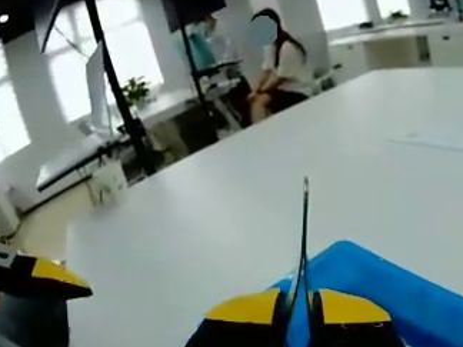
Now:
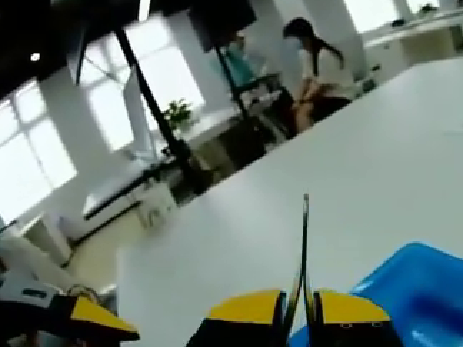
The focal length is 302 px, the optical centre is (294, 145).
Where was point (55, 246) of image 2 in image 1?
[3, 215]
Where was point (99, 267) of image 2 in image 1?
[46, 240]
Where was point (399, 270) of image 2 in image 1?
[330, 264]
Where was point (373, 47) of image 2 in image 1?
[337, 46]
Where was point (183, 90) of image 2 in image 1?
[144, 68]
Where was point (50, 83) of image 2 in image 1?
[14, 47]
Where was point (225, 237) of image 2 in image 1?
[171, 220]
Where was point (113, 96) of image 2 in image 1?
[74, 66]
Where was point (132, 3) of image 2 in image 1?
out of view
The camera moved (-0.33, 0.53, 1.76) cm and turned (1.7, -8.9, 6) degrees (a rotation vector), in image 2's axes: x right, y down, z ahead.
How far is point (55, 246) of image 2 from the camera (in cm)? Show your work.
Match in image 1: (3, 215)
Lens distortion: too large to triangulate
Depth ≈ 274.7 cm
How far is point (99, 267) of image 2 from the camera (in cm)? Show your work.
Match in image 1: (46, 240)
Lens distortion: too large to triangulate
Depth ≈ 232.4 cm
